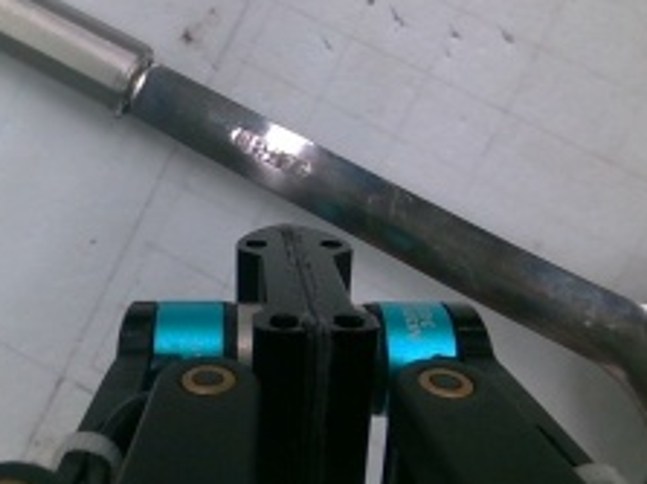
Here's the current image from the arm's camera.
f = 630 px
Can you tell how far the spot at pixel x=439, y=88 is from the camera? 0.183 meters
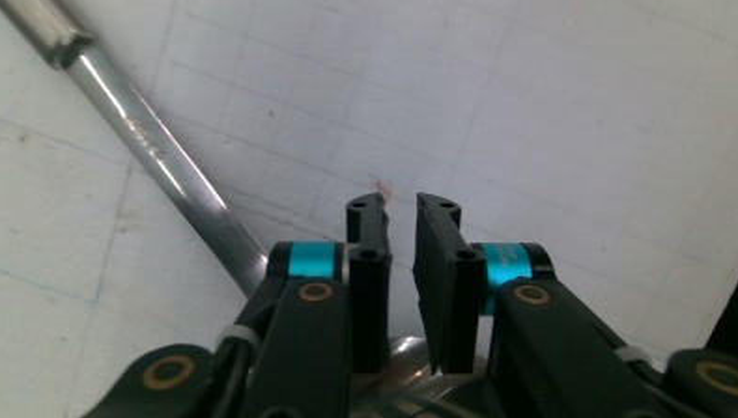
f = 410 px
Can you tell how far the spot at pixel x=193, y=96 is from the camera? 0.162 meters
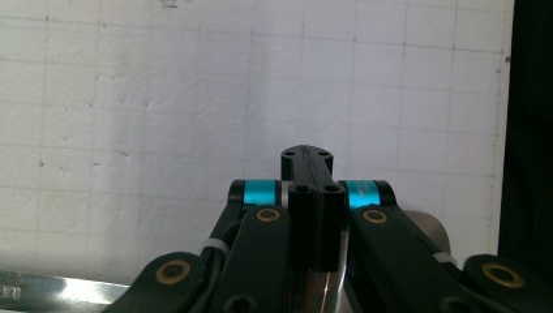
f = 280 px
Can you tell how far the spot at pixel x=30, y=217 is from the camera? 0.132 meters
